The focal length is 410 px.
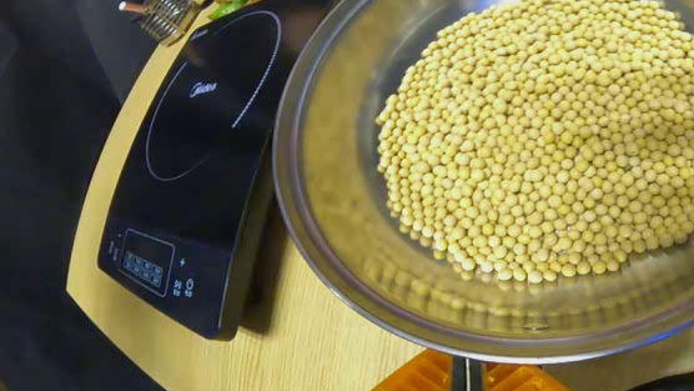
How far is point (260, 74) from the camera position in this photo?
302 millimetres

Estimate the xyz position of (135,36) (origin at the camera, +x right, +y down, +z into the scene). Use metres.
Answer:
(-0.608, -0.467, 0.936)

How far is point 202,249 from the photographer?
265 mm

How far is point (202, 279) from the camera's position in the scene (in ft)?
0.836

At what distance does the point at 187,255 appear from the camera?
0.274 metres

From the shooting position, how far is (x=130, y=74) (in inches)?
38.33

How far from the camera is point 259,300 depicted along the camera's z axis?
268mm

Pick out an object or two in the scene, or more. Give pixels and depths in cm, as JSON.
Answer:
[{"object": "induction cooktop", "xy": [197, 145], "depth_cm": 31.6}]

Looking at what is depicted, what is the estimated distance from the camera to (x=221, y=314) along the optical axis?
0.235 metres

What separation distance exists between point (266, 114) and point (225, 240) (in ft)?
0.321

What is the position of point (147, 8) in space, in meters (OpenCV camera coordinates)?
(-0.353, -0.336, 0.558)

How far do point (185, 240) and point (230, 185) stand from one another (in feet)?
0.197

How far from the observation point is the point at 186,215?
0.290 meters
